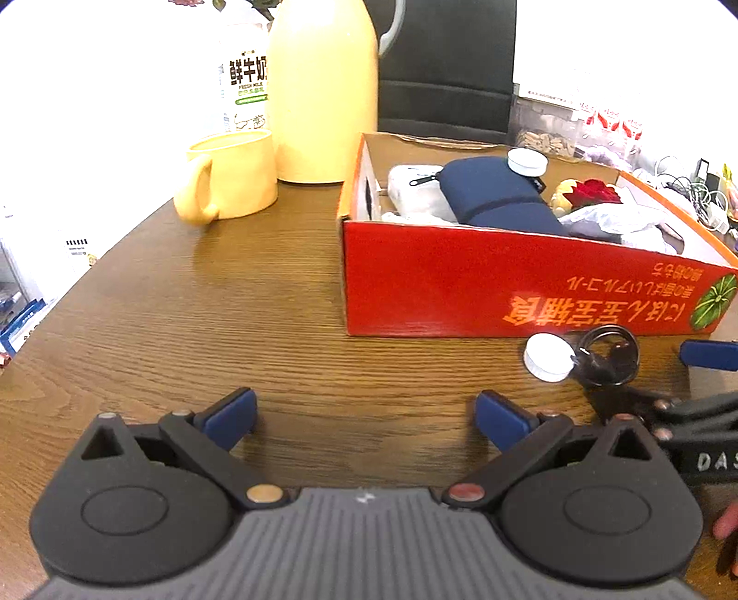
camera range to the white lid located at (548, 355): 166 mm
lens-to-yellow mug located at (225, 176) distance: 293 mm
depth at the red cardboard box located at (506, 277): 159 mm
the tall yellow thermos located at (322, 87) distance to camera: 321 mm
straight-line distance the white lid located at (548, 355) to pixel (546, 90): 417 mm
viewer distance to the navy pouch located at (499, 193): 209 mm
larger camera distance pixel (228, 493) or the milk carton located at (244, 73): the milk carton located at (244, 73)
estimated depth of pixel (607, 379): 149 mm
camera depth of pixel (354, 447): 140 mm
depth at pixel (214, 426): 102 mm
